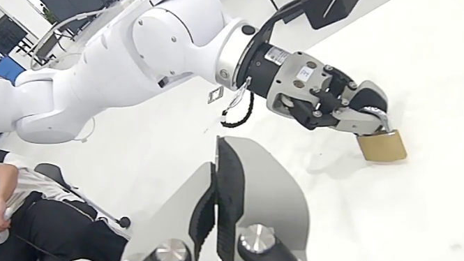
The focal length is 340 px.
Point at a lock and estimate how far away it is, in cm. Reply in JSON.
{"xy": [384, 146], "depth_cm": 35.1}
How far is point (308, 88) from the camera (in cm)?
33.7
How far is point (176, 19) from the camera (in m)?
0.368
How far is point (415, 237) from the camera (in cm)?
29.6
